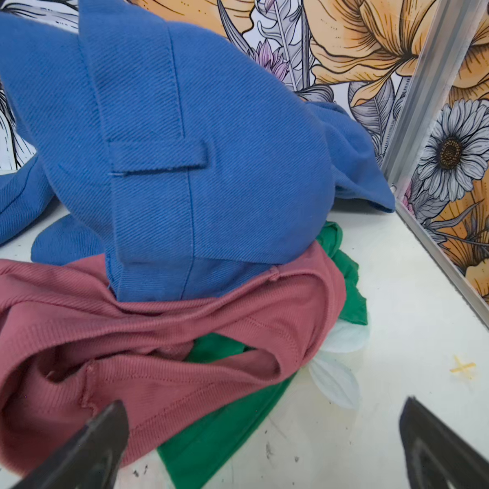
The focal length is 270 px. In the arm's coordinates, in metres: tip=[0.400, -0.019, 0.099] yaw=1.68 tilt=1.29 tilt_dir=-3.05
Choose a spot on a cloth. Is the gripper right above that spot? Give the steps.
Cloth: at (14, 345)
Spot straight below the gripper: (253, 478)
Offset right in the image ≈ -0.112 m
Offset up in the image ≈ 0.032 m
Image right, in the arm's axes = (cos(yaw), sin(yaw)) = (cos(1.68), sin(1.68)) = (-0.109, 0.994)
Image up, in the arm's axes = (-sin(yaw), cos(yaw)) = (-0.994, -0.109)
Move = offset right × image right + offset up × image up = -0.112 × (-0.109, 0.994) + 0.032 × (-0.994, -0.109) = (-0.020, -0.115) m
Goal = tip + move = (0.400, -0.019) + (-0.020, -0.115) = (0.380, -0.134) m
Distance to move = √((-0.020)² + (-0.115)²) = 0.117 m
Lined up (within 0.02 m)? 0.117 ≥ 0.02, so no
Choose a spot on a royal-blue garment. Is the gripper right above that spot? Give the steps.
Royal-blue garment: at (196, 170)
Spot straight below the gripper: (253, 478)
Offset right in the image ≈ -0.035 m
Offset up in the image ≈ 0.099 m
Image right, in the arm's axes = (cos(yaw), sin(yaw)) = (cos(1.68), sin(1.68)) = (-0.109, 0.994)
Image up, in the arm's axes = (-sin(yaw), cos(yaw)) = (-0.994, -0.109)
Move = offset right × image right + offset up × image up = -0.035 × (-0.109, 0.994) + 0.099 × (-0.994, -0.109) = (-0.095, -0.046) m
Goal = tip + move = (0.400, -0.019) + (-0.095, -0.046) = (0.305, -0.065) m
Distance to move = √((-0.095)² + (-0.046)²) = 0.106 m
Lined up (within 0.02 m)? 0.106 ≥ 0.02, so no
